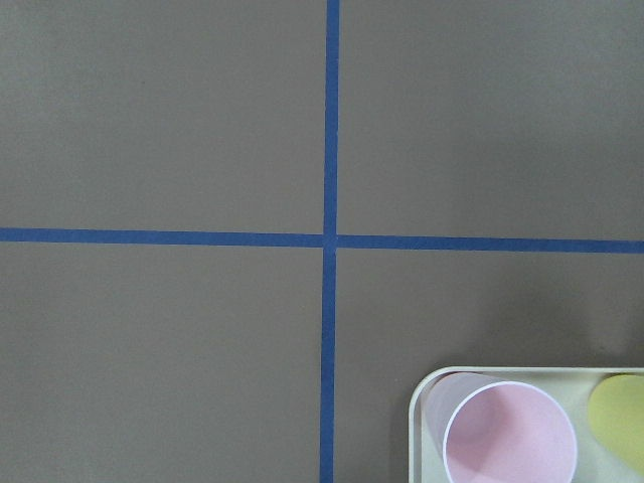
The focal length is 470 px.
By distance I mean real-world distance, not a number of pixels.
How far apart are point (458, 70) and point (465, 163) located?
7.4 cm

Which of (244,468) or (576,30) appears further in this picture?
(576,30)

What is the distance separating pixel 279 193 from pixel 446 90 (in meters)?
0.15

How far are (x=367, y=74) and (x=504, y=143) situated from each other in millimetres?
119

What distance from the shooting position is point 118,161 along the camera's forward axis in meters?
0.35

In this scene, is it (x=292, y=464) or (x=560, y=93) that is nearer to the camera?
(x=292, y=464)

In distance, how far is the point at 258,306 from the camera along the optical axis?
0.35m

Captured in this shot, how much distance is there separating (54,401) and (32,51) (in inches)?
10.34

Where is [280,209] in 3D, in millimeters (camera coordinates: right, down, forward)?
(-32, -26, 353)

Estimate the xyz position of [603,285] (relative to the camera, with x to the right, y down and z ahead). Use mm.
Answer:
(215, 31, 357)

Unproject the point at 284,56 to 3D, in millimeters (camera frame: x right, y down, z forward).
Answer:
(-30, -145, 362)

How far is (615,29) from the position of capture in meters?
0.37

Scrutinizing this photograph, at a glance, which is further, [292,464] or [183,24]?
[183,24]

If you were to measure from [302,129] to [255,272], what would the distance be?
4.51 inches

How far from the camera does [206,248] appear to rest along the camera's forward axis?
13.71 inches

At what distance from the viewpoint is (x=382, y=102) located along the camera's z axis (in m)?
0.36

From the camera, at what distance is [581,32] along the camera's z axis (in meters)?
0.37

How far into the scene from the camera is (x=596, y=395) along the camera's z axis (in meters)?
0.34

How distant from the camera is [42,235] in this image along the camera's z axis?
0.34 m

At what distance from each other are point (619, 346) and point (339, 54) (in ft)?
1.01

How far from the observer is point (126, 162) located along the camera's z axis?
35.1 centimetres
